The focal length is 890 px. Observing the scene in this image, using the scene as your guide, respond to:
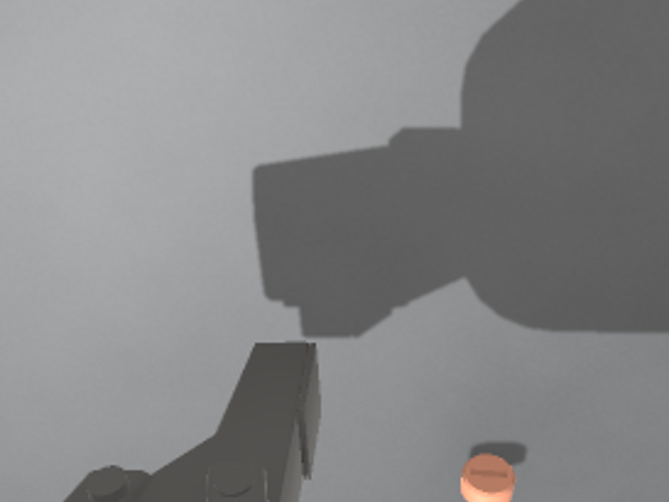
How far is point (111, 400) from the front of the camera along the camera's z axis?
0.166 metres

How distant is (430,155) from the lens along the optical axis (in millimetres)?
130

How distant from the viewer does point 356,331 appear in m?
0.151

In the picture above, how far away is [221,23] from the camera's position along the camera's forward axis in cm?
12.2

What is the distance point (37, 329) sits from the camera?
0.158 m

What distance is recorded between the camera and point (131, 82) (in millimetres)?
129

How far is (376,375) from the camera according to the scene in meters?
0.156

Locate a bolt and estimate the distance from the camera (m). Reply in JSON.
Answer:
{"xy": [486, 495], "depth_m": 0.157}
